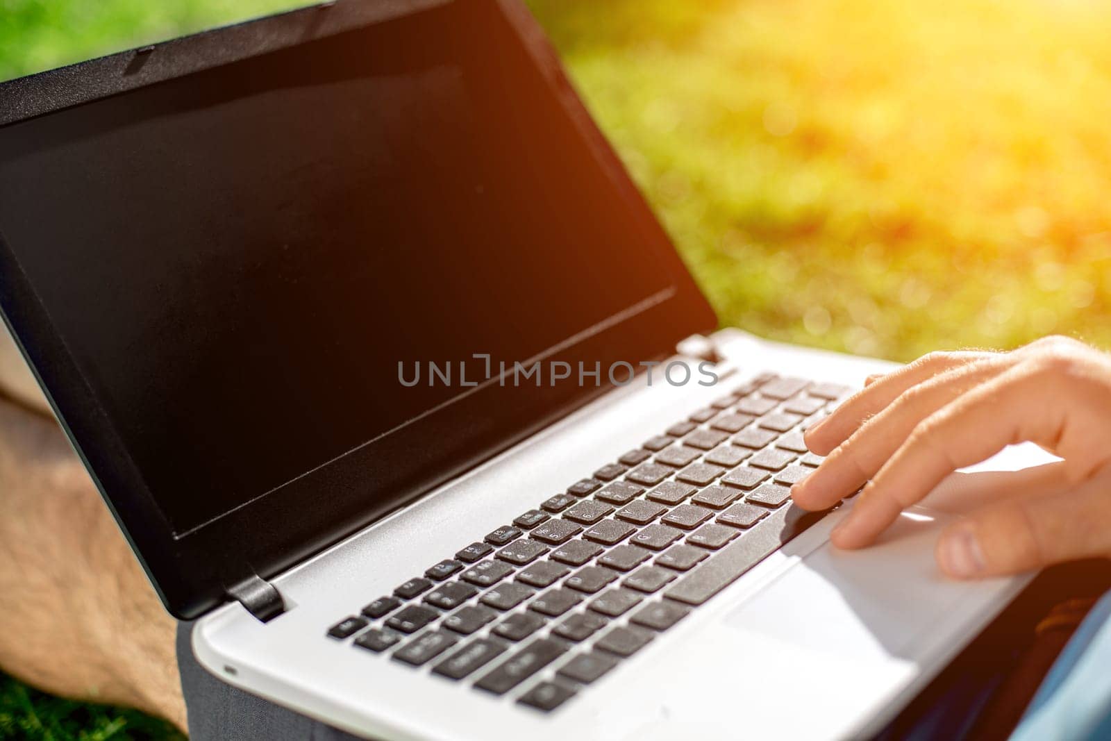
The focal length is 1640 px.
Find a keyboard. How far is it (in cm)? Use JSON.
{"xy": [607, 555], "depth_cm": 62.8}
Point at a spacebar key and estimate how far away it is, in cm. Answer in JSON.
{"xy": [742, 555], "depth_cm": 62.2}
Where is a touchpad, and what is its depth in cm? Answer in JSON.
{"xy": [861, 594], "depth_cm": 58.8}
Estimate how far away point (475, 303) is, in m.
0.747
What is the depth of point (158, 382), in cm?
64.2
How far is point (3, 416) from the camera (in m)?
0.825
